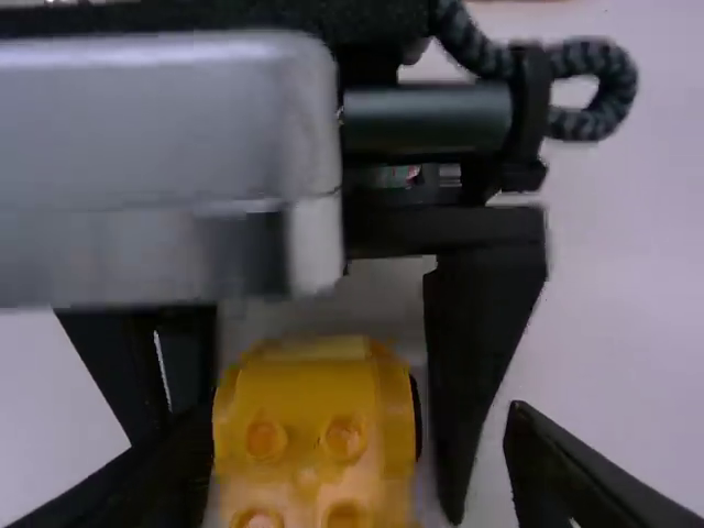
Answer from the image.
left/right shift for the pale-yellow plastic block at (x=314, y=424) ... 0.9 cm to the left.
